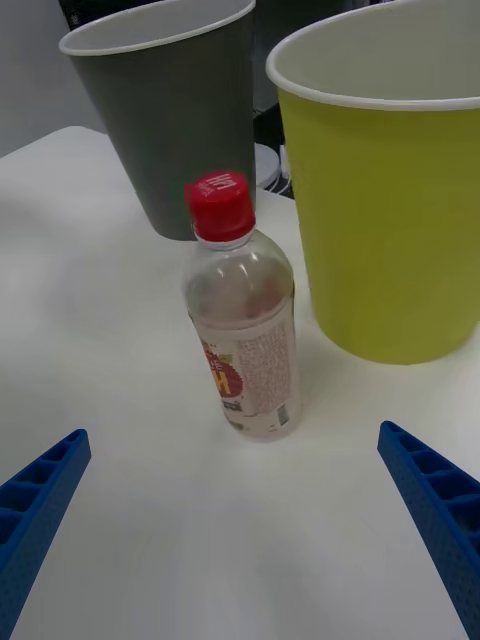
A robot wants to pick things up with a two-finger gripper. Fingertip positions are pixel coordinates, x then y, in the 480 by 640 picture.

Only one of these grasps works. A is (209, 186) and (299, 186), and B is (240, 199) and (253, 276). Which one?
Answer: B

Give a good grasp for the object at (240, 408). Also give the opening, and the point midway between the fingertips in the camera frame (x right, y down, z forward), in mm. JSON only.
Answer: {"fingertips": [[178, 235], [281, 239]], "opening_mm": 57, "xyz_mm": [-4, -45, 208]}

